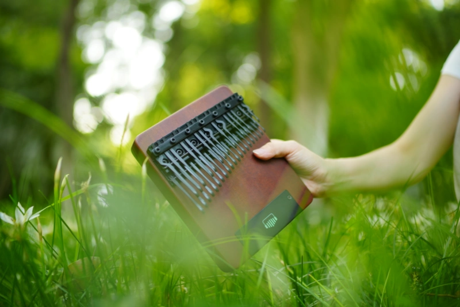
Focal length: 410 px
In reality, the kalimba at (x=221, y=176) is 0.140 m wide.
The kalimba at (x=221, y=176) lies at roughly 0.492 m from the camera.
